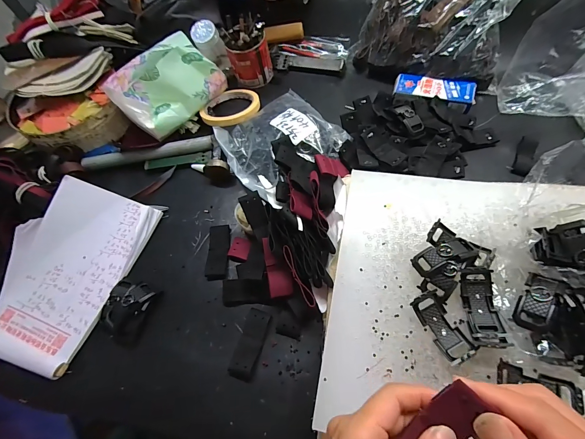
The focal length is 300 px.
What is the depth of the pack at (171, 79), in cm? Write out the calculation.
Opposite edges: (126, 116), (202, 54)
True span ≈ 14.5 cm
Span in pixels = sqrt((202 - 126)^2 + (116 - 54)^2) = 98 px
Distance = focal length * true span / span in pixels = 300 * 14.5 / 98 = 44.4 cm
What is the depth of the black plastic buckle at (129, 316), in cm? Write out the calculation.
Opposite edges: (145, 283), (119, 344)
True span ≈ 7.5 cm
Span in pixels = sqrt((145 - 119)^2 + (344 - 283)^2) = 66 px
Distance = focal length * true span / span in pixels = 300 * 7.5 / 66 = 34.1 cm
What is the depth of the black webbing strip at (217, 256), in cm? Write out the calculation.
Opposite edges: (220, 225), (215, 280)
True span ≈ 6.9 cm
Span in pixels = sqrt((220 - 215)^2 + (280 - 225)^2) = 55 px
Distance = focal length * true span / span in pixels = 300 * 6.9 / 55 = 37.6 cm
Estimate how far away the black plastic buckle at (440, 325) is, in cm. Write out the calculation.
Opposite edges: (419, 295), (466, 360)
True span ≈ 6.9 cm
Span in pixels = sqrt((466 - 419)^2 + (360 - 295)^2) = 80 px
Distance = focal length * true span / span in pixels = 300 * 6.9 / 80 = 25.9 cm
